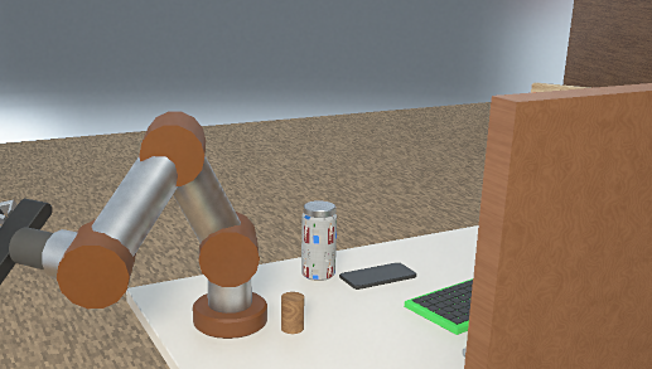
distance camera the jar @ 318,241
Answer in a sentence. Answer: From the viewpoint of this photo, the jar @ 318,241 is 140cm away.
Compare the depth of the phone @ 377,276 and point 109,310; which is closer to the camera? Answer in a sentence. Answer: The nearer to the camera, of the phone @ 377,276 and point 109,310, is the phone @ 377,276.
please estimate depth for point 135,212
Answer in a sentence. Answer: The estimated depth of point 135,212 from the camera is 106cm.
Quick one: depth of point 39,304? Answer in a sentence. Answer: The estimated depth of point 39,304 from the camera is 272cm.
